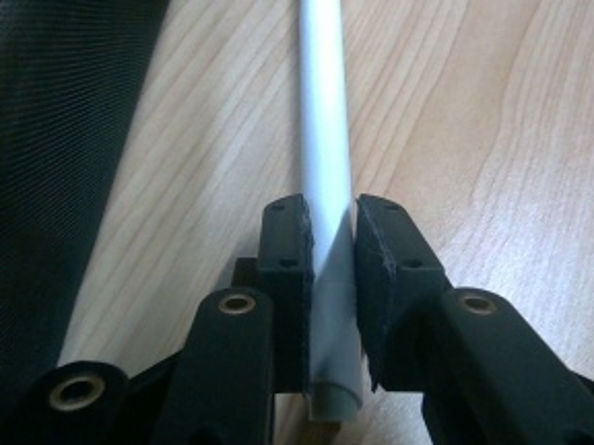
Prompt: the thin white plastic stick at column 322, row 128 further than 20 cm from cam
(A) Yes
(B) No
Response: (B)

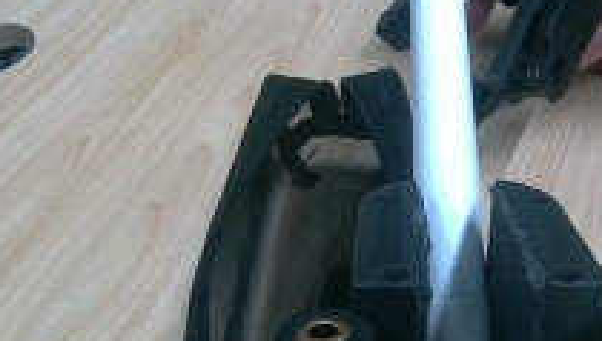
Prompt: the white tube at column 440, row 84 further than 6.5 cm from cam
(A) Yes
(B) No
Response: (A)

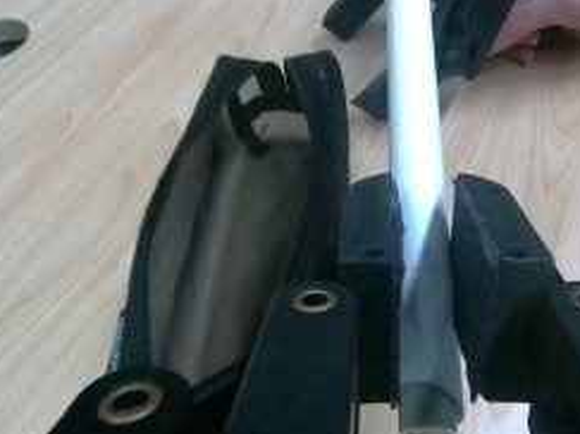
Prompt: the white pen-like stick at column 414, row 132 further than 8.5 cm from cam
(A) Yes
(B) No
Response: (A)

